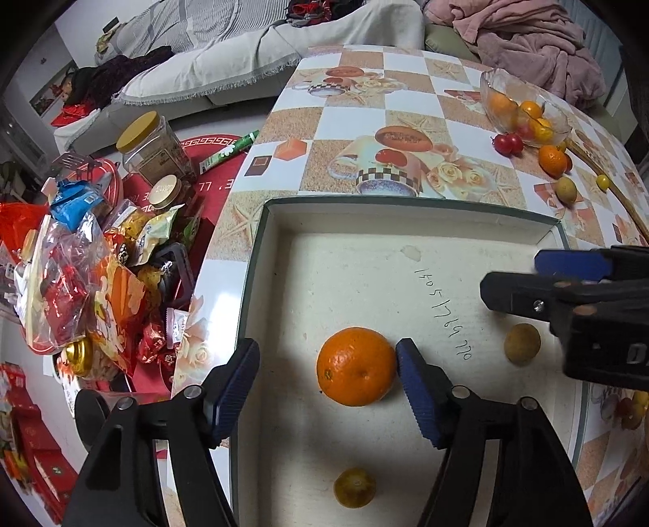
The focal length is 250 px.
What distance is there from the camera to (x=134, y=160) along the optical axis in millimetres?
334

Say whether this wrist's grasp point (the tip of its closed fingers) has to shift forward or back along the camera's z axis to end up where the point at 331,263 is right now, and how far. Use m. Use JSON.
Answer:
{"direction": "forward", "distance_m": 0.027}

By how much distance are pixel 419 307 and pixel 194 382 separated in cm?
15.4

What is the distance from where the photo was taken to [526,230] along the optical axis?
0.448 feet

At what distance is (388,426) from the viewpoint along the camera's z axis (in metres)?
0.118

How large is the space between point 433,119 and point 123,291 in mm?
432

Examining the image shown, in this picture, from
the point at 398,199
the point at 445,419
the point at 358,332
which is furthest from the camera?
the point at 398,199

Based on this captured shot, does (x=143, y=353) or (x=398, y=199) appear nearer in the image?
(x=398, y=199)

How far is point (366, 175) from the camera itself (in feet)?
0.604

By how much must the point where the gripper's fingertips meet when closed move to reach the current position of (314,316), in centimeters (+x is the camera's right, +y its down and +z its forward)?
(-0.7, -1.1, 1.6)

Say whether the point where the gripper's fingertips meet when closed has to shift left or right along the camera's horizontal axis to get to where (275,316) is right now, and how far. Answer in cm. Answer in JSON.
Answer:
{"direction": "left", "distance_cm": 3.1}

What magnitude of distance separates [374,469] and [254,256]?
0.138 meters

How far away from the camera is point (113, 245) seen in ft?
0.985

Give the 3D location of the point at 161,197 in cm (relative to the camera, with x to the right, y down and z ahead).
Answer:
(-30.6, -14.7, 37.2)

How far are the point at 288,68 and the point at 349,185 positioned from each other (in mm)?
948

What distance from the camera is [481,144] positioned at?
0.191 meters

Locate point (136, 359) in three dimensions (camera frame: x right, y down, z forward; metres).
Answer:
(-0.293, 0.128, 0.288)

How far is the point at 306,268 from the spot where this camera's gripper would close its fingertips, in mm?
50

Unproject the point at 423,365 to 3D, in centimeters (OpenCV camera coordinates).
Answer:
(3.9, 3.6, 9.1)

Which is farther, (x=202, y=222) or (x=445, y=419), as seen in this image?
(x=202, y=222)

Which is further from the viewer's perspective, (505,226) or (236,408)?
(505,226)

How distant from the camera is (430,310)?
140 millimetres

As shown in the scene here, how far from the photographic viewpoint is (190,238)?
320 millimetres

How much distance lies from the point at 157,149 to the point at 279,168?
36.1cm

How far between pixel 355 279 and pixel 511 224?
0.117m

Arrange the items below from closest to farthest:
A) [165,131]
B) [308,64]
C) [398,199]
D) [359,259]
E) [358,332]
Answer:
1. [358,332]
2. [398,199]
3. [359,259]
4. [308,64]
5. [165,131]

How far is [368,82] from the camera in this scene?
0.245 meters
